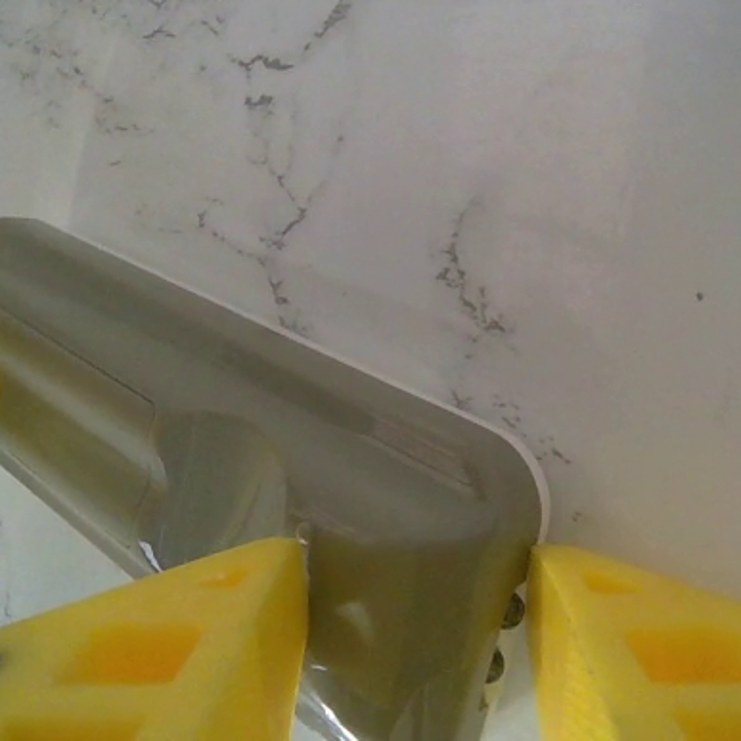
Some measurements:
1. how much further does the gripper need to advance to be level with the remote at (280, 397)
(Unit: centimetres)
1.8cm.
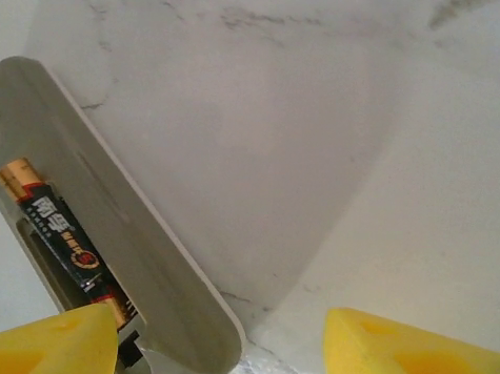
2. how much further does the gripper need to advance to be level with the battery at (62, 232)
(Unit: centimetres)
3.0cm.
